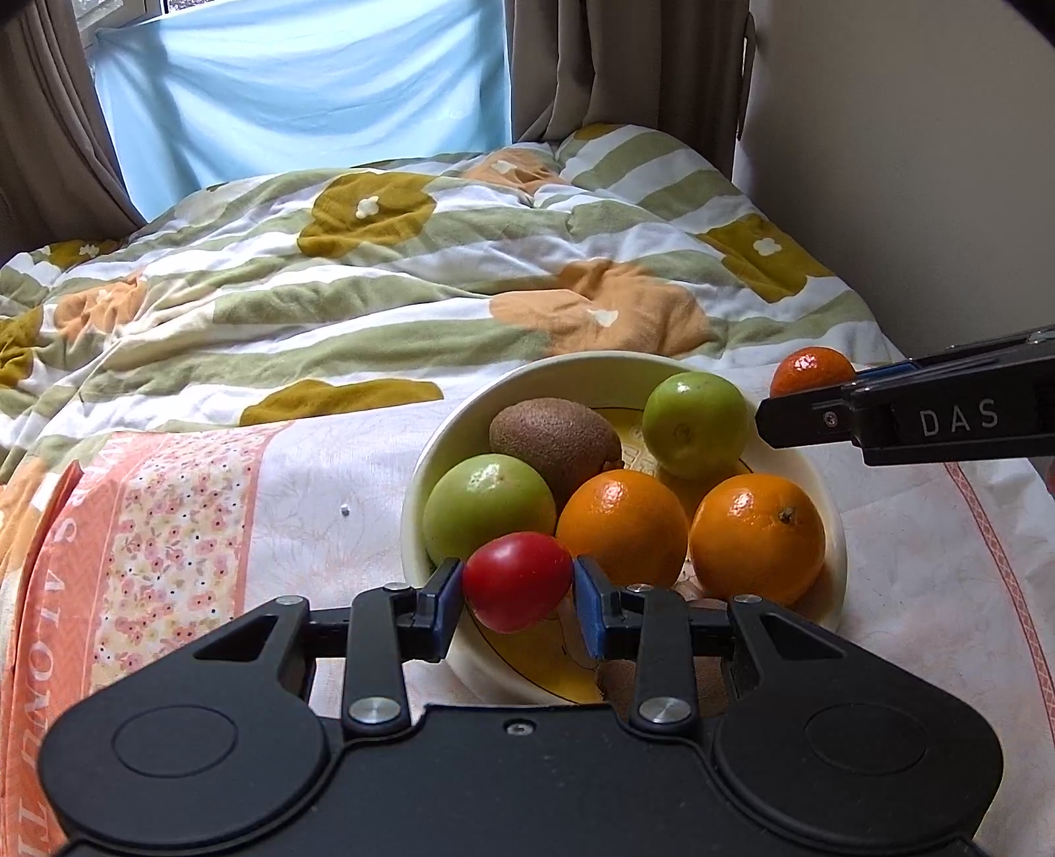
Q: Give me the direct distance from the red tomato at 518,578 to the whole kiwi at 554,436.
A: That's roughly 89mm.
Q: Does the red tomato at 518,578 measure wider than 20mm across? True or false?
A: true
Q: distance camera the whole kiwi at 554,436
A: Close to 213mm.
